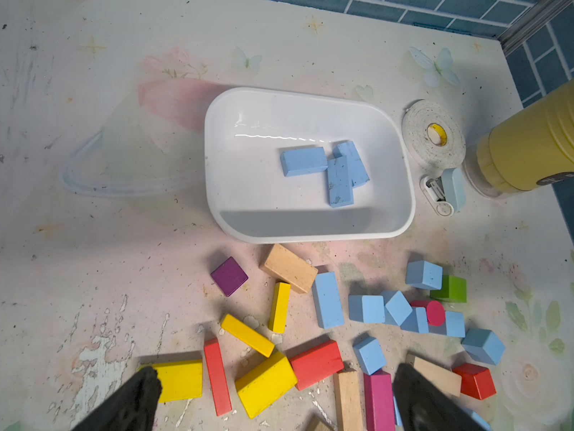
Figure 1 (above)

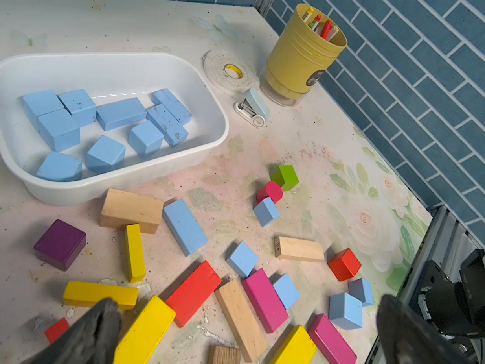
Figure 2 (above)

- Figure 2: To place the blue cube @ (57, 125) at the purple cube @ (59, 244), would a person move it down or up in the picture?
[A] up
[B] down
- B
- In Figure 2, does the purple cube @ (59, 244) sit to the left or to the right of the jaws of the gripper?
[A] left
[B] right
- A
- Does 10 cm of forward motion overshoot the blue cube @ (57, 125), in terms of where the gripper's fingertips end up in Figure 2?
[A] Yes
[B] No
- B
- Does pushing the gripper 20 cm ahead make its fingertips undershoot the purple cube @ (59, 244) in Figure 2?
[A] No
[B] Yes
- A
